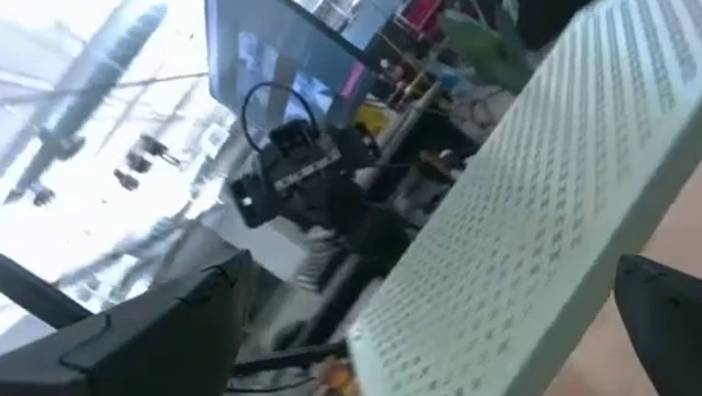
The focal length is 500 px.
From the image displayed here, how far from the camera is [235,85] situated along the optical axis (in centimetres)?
134.5

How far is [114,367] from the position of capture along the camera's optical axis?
6.4 cm

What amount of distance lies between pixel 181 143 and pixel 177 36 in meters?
0.843

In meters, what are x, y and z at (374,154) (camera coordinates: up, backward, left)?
(0.056, -0.630, -0.032)

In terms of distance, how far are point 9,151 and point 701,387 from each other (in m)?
4.400

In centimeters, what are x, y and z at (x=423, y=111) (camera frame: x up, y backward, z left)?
(21.5, -121.1, -18.2)

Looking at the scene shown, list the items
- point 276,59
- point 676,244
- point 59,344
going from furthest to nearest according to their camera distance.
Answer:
point 276,59, point 676,244, point 59,344

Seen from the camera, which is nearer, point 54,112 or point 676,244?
point 676,244

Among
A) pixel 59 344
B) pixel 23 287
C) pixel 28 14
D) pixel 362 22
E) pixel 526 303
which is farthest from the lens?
pixel 362 22

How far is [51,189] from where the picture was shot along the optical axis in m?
3.862

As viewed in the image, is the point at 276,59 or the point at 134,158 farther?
the point at 134,158

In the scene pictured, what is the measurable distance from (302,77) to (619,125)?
0.983 m

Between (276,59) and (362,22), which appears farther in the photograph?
(362,22)

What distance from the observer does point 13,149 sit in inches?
145.63

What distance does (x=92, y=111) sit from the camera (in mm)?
3888

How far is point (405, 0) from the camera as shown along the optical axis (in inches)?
150.11

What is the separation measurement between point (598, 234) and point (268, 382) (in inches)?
31.04

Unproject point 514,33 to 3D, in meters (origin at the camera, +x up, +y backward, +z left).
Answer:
(0.229, -0.664, -0.227)

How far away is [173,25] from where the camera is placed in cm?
395.6

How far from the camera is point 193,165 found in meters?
4.071

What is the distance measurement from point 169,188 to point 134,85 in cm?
83.7

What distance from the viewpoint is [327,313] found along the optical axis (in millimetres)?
1004

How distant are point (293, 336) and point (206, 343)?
0.957 m
